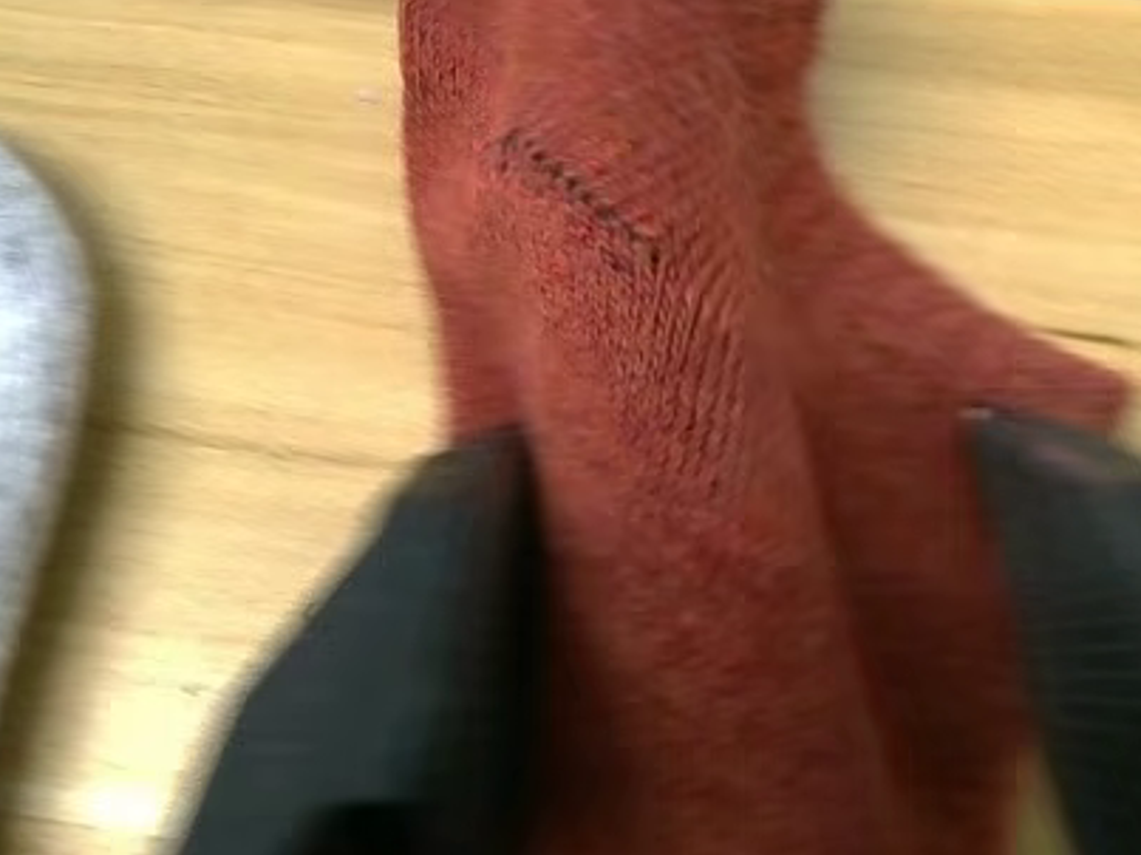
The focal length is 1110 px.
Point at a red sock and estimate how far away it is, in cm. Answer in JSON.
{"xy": [740, 380], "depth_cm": 8.7}
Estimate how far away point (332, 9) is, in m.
0.17
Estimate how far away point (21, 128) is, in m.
0.16
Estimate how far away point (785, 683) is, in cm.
8.0
